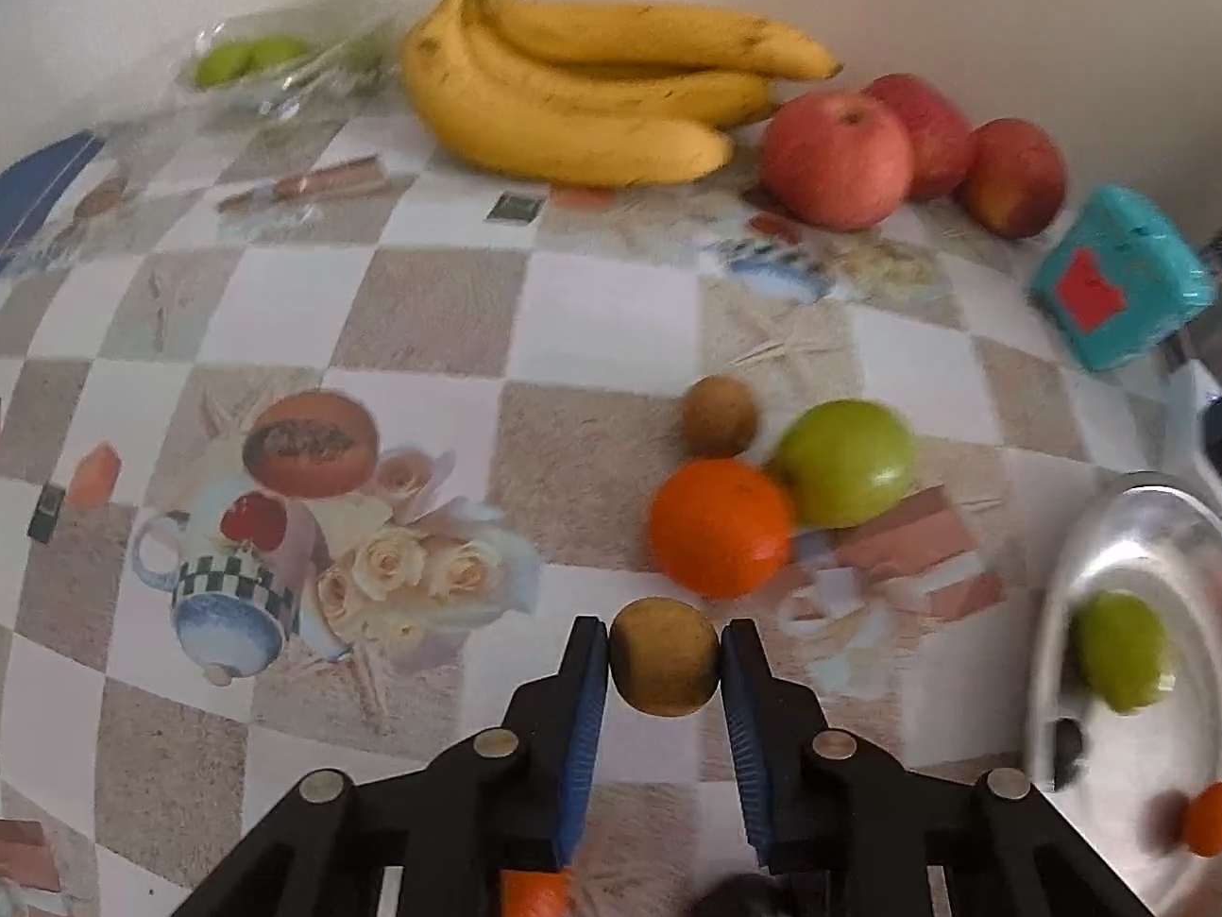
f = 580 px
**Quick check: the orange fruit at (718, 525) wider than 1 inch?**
yes

